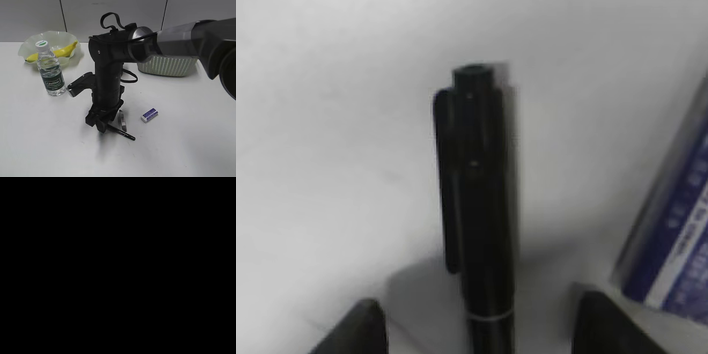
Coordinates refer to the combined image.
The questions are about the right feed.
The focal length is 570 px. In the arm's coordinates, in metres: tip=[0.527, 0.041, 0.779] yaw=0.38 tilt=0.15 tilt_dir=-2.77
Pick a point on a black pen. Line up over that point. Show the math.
Black pen: pixel (481, 198)
Where the gripper would land: (480, 342)
Gap right in the picture ≈ 0.001 m
Gap up in the picture ≈ 0.035 m
Picture right, in the arm's axes = (cos(yaw), sin(yaw)) = (cos(0.38), sin(0.38)) = (0.929, 0.371)
Picture up, in the arm's axes = (-sin(yaw), cos(yaw)) = (-0.371, 0.929)
Move = gap right × picture right + gap up × picture up = 0.001 × (0.929, 0.371) + 0.035 × (-0.371, 0.929) = (-0.012, 0.033) m
Goal = tip + move = (0.527, 0.041) + (-0.012, 0.033) = (0.515, 0.074) m
Distance to move = √((-0.012)² + 0.033²) = 0.035 m
Lined up before moving (within 0.02 m)? 0.035 ≥ 0.02, so no
